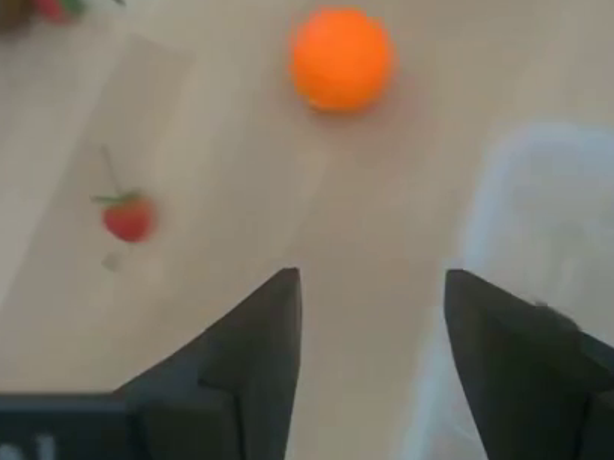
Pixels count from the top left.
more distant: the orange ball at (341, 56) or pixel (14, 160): Pixel (14, 160).
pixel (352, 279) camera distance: 0.258m.
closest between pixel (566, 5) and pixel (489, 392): Pixel (489, 392).
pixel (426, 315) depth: 0.252m.
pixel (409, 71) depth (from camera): 0.256m.
